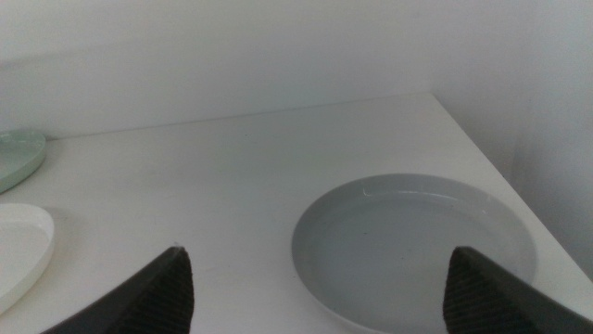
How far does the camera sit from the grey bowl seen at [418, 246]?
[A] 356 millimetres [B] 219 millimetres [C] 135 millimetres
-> [A] 356 millimetres
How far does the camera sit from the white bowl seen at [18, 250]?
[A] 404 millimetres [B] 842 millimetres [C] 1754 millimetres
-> [A] 404 millimetres
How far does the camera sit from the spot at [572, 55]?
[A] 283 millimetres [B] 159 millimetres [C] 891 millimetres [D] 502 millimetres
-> [D] 502 millimetres
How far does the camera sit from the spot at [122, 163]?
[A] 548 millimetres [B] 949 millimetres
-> [A] 548 millimetres
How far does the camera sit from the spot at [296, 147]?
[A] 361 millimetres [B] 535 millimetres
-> [B] 535 millimetres
